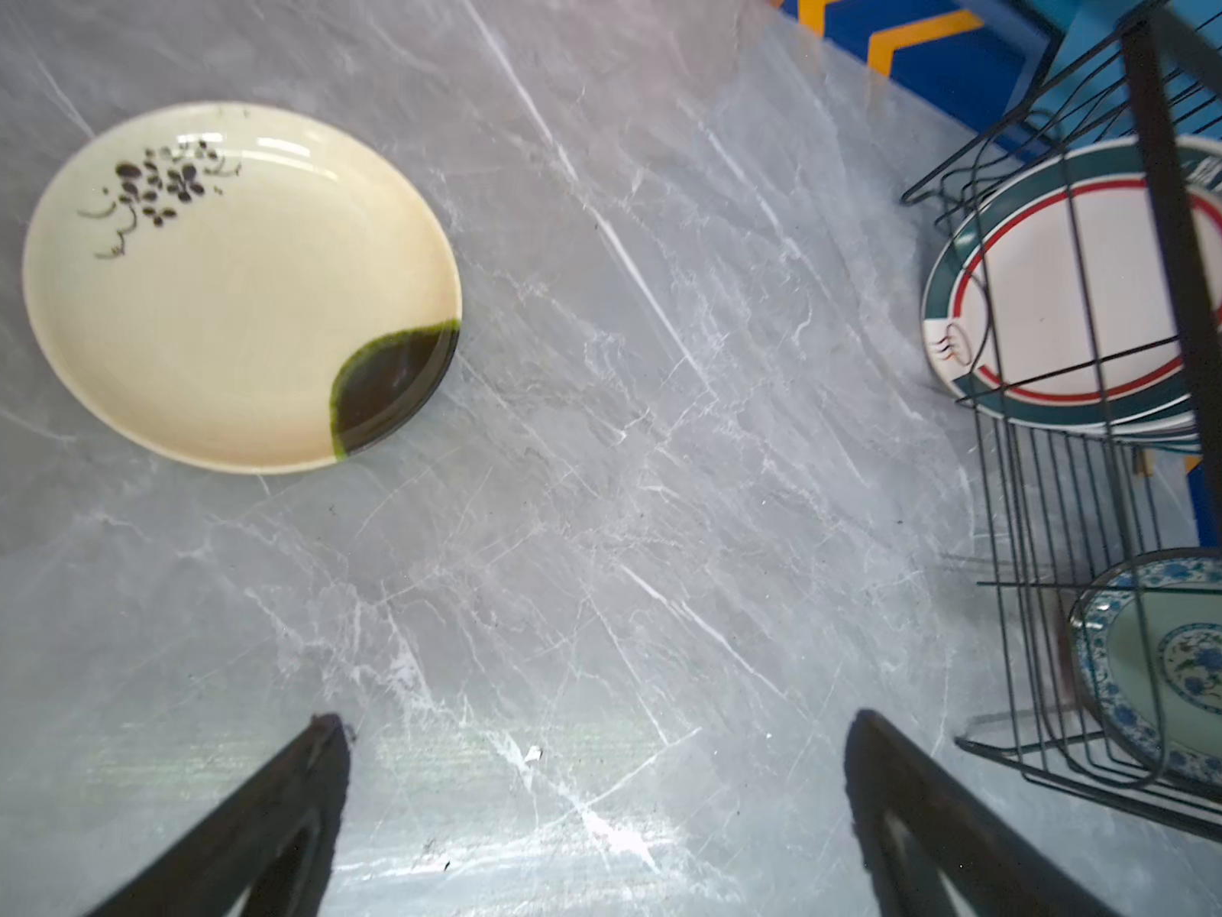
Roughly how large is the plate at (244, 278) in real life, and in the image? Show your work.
Physical span ≈ 14.9 cm
Opposite edges: (212, 468), (271, 108)
Span in the image = sqrt((271 - 212)^2 + (468 - 108)^2) = 365 px
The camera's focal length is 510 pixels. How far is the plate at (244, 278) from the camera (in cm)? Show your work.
Depth = focal length * physical span / span in the image = 510 * 14.9 / 365 = 20.8 cm
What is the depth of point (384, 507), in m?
0.231
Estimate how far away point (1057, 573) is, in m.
0.420
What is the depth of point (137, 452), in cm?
20.0
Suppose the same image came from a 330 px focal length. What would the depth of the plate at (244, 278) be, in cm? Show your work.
Depth = focal length * physical span / span in the image = 330 * 14.9 / 365 = 13.5 cm
